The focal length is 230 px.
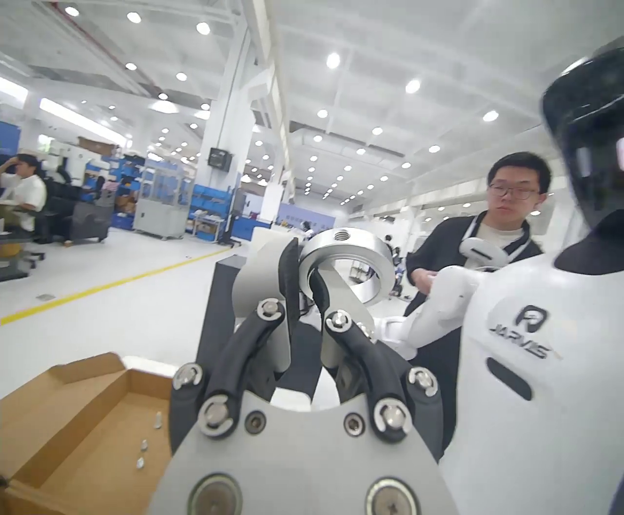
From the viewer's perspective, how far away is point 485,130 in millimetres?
5693

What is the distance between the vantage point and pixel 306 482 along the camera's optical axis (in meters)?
0.049

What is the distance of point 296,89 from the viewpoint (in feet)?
21.443

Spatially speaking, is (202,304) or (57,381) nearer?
(57,381)

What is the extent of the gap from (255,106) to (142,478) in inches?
328.14

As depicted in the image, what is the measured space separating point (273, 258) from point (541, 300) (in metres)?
0.327

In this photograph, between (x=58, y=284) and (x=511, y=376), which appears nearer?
(x=511, y=376)

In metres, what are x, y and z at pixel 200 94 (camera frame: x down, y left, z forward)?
(-5.051, 3.148, 6.790)

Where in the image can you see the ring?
(341, 244)

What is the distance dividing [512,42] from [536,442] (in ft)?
21.360

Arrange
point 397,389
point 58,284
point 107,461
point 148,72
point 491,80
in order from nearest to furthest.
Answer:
point 397,389 < point 107,461 < point 58,284 < point 491,80 < point 148,72

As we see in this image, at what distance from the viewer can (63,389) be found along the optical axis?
0.542 meters

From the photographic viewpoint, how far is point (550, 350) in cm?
21.6

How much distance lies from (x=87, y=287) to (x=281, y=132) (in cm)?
704.5

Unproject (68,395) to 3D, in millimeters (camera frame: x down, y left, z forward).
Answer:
(314, 553, 497)

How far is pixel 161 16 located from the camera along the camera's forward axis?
4.918 metres

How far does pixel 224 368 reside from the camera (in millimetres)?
70

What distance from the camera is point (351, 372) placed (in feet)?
0.258
